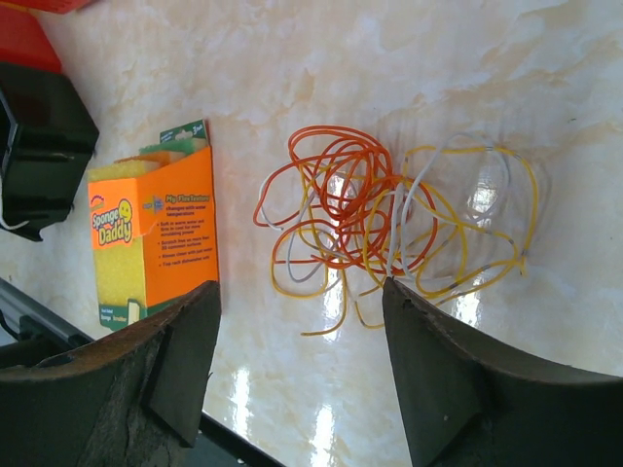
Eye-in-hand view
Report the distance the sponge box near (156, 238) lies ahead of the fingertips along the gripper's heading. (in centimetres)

8.8 centimetres

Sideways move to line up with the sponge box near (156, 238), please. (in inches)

4.1 inches left

